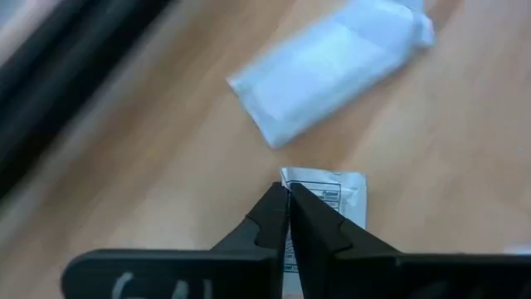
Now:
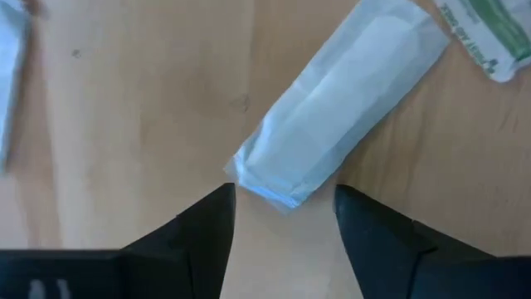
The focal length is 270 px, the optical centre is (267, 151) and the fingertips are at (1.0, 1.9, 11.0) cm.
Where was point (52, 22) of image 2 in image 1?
[430, 64]
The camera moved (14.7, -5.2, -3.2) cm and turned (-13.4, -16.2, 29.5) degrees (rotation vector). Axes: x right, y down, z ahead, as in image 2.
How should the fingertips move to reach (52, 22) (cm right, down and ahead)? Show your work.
Same point in image 1: (430, 64)
Lens distortion: small
Corrected for the turn = (430, 64) rotated by (13.4, 16.2, -29.5) degrees = (479, -174)
Shift in x = 479 - 52 = 427 px
Pixels from centre = 479 - 267 = 212 px
Depth = (focal length · move right - pixels from centre · move ahead) / shift = (270 · 14.7 - 212 · (-3.2)) / 427 = (3969 - (-678.4)) / 427 = 4647.4 / 427 = 10.9 cm
Right of the camera ≈ -8.8 cm
Down from the camera ≈ -5.3 cm
Offset = (right, down, depth) - fingertips = (-8.8, -5.3, 10.9) - (1.0, 1.9, 11.0) = (-9.8, -7.2, -0.1) cm
Would the fingertips close on that exact spot? no
